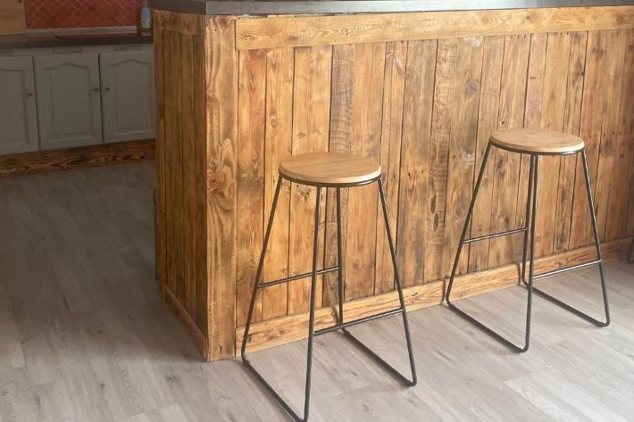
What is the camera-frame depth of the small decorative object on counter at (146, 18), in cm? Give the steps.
Edges: (146, 0), (146, 33)
Actual size across the view ≈ 26.5 cm
Apparent size = 33 - 0 = 33 px
Focal length ≈ 680 px
Depth = focal length * actual size / apparent size = 680 * 26.5 / 33 = 546.1 cm
